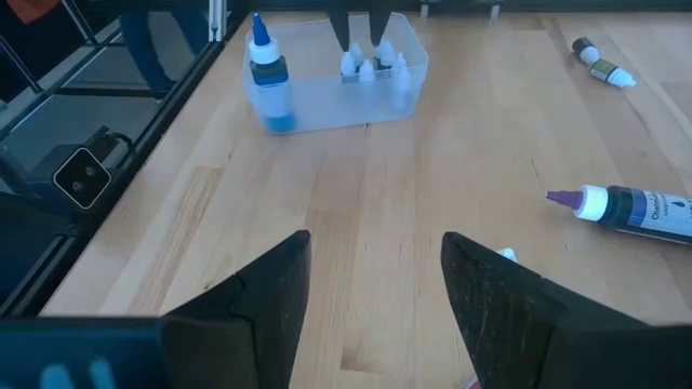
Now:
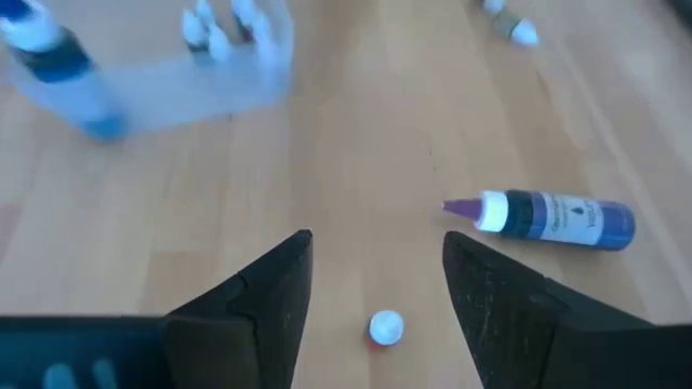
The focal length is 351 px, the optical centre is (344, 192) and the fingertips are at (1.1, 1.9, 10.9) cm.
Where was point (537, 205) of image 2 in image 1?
[637, 197]
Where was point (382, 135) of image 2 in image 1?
[489, 146]
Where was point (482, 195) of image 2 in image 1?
[583, 188]
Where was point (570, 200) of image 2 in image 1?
[670, 195]
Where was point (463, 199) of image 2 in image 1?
[565, 190]
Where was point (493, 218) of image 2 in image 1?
[592, 208]
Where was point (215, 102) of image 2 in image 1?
[359, 112]
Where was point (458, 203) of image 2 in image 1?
[561, 194]
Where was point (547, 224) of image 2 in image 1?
[647, 214]
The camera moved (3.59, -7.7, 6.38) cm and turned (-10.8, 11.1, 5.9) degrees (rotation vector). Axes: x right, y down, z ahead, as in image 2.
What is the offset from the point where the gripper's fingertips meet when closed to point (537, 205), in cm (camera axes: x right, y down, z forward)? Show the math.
In image 1: (637, 197)
Lens distortion: small
Corrected for the turn = (637, 197) rotated by (10.8, -11.1, -5.9) degrees = (537, 110)
Shift in y = 110 - 205 = -95 px
Pixels from centre = 110 - 192 = -82 px
Depth = (focal length * move down - pixels from centre * move ahead) / shift = (351 * (-7.7) - (-82) * 6.38) / (-95) = (-2702.7 - (-523.16)) / (-95) = -2179.54 / (-95) = 22.9 cm
Right of the camera = (x - centre x) * depth / focal length = (537 - 344) * 22.9 / 351 = 12.6 cm
Down from the camera = (y - centre y) * depth / focal length = (205 - 192) * 22.9 / 351 = 0.8 cm
From the fingertips = (right, down, depth) - fingertips = (12.6, 0.8, 22.9) - (1.1, 1.9, 10.9) = (11.5, -1.1, 12.0) cm
Between the fingers? no
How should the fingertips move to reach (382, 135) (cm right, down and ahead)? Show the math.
In image 1: (489, 146)
Lens distortion: small
Corrected for the turn = (489, 146) rotated by (10.8, -11.1, -5.9) degrees = (410, 70)
Shift in y = 70 - 135 = -65 px
Pixels from centre = 70 - 192 = -122 px
Depth = (focal length * move down - pixels from centre * move ahead) / shift = (351 * (-7.7) - (-122) * 6.38) / (-65) = (-2702.7 - (-778.36)) / (-65) = -1924.34 / (-65) = 29.6 cm
Right of the camera = (x - centre x) * depth / focal length = (382 - 344) * 29.6 / 351 = 3.2 cm
Down from the camera = (y - centre y) * depth / focal length = (135 - 192) * 29.6 / 351 = -4.8 cm
From the fingertips = (right, down, depth) - fingertips = (3.2, -4.8, 29.6) - (1.1, 1.9, 10.9) = (2.1, -6.7, 18.7) cm
Between the fingers? no
